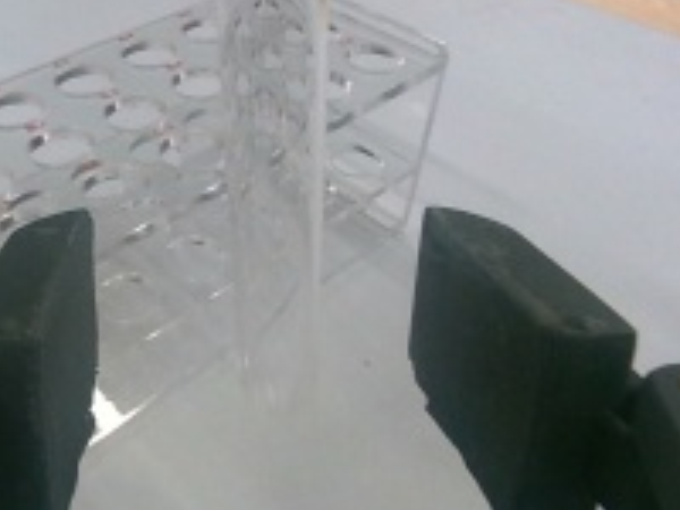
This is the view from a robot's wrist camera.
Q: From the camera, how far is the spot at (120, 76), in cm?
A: 21.1cm
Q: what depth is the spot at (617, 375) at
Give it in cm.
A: 7.8cm
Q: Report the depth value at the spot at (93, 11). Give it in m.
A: 0.385m
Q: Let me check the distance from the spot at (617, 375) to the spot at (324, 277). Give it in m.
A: 0.181m
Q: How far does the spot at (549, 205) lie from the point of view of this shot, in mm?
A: 302mm
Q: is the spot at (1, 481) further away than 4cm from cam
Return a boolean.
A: true
